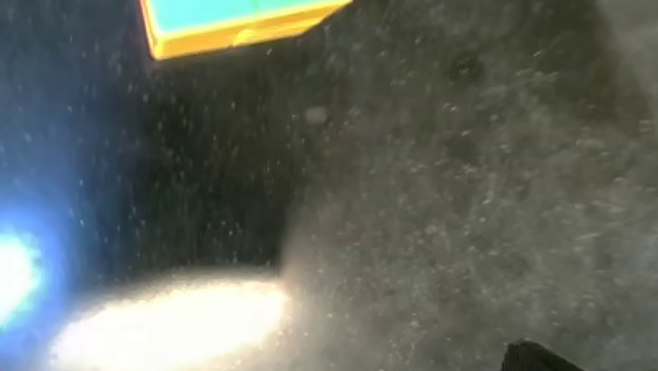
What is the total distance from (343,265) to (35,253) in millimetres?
103

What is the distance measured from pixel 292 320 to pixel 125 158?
80 mm

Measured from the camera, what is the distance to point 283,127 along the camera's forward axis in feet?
0.593

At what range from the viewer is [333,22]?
0.183 m

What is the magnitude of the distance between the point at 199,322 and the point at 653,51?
0.196m

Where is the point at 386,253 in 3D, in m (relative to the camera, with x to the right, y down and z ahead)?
(0.019, 0.024, 0.196)

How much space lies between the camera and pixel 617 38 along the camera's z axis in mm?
216

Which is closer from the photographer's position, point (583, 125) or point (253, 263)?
point (253, 263)

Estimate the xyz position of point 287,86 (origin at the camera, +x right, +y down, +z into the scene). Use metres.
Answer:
(-0.014, -0.033, 0.180)

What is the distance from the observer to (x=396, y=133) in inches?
7.61

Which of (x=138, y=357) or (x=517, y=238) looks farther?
(x=517, y=238)

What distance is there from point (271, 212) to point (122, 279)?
0.054 metres

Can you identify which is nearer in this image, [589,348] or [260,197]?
[260,197]

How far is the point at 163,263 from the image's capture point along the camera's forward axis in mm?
172

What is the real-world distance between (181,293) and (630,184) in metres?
0.174

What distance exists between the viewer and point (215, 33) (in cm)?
13.2

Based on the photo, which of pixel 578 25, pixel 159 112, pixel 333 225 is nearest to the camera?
pixel 159 112

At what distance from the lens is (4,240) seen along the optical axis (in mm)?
156

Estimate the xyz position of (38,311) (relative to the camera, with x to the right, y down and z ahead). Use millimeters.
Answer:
(-93, 41, 161)

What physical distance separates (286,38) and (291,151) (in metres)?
0.038

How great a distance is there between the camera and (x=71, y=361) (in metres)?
0.166

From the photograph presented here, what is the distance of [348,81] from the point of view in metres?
0.186

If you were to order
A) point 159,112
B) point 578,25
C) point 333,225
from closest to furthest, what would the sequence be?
1. point 159,112
2. point 333,225
3. point 578,25
